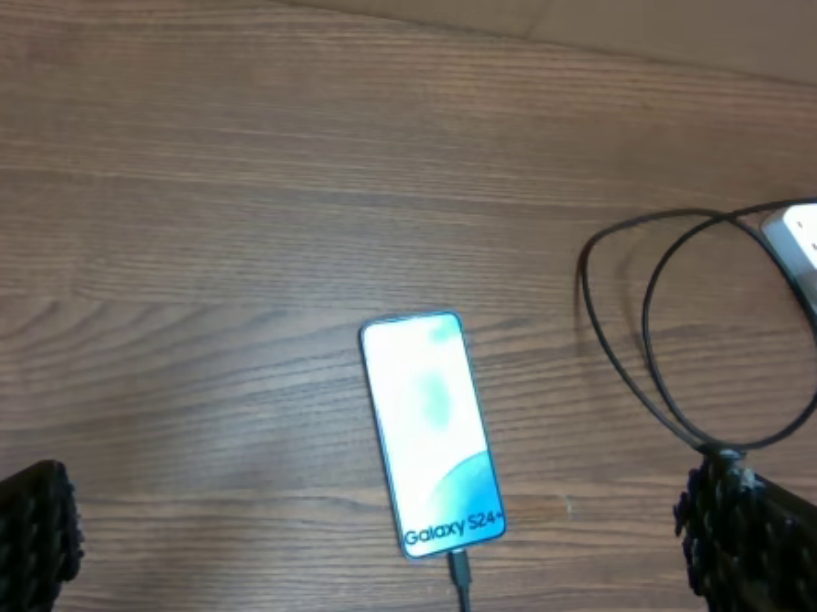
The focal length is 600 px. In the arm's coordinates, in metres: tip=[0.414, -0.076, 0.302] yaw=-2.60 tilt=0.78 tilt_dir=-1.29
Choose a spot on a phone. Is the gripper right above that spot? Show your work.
Phone: pixel (431, 431)
Spot straight below the gripper: (237, 469)
Offset right in the picture ~ 0.128 m
Offset up in the picture ~ 0.026 m
Picture right, in the arm's axes = (cos(yaw), sin(yaw)) = (cos(-2.60), sin(-2.60)) = (-0.857, -0.516)
Picture up, in the arm's axes = (-sin(yaw), cos(yaw)) = (0.516, -0.857)
Move = offset right * picture right + offset up * picture up = 0.128 * (-0.857, -0.516) + 0.026 * (0.516, -0.857) = (-0.096, -0.088) m
Target = tip + move = (0.414, -0.076) + (-0.096, -0.088) = (0.318, -0.164) m
Length of the move = sqrt((-0.096)**2 + (-0.088)**2) = 0.130 m
Lined up (within 0.02 m)? 0.130 >= 0.02, so no
